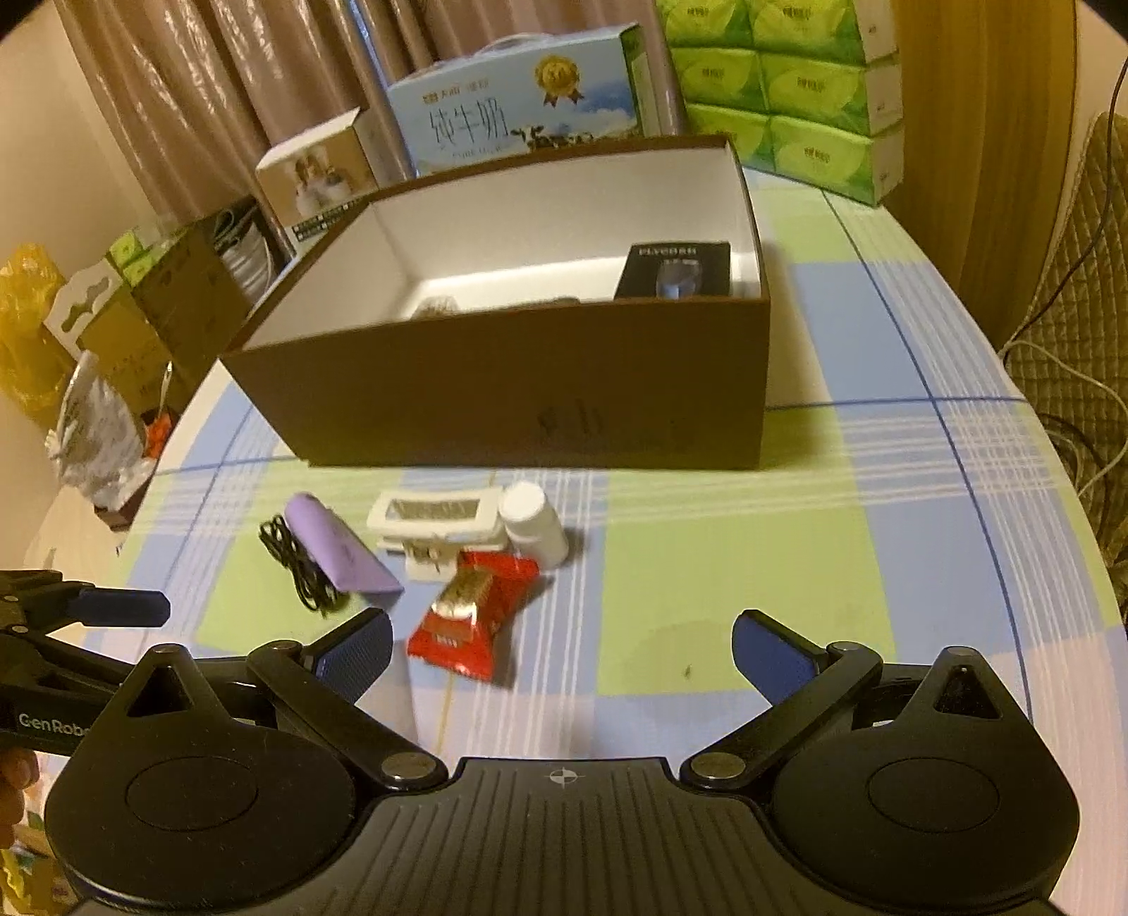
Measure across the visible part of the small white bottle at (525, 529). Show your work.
Actual size: about 2.6 cm
Edges: (509, 538), (556, 514)
Size in pixels = sqrt((556 - 509)^2 + (538 - 514)^2) = 53 px
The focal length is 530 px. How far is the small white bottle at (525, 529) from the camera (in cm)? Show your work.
Depth = focal length * actual size / size in pixels = 530 * 2.6 / 53 = 26.0 cm
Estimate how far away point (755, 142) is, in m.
0.49
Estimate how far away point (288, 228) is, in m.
0.52
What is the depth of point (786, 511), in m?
0.27
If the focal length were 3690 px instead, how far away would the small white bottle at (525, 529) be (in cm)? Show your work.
Depth = focal length * actual size / size in pixels = 3690 * 2.6 / 53 = 181.0 cm
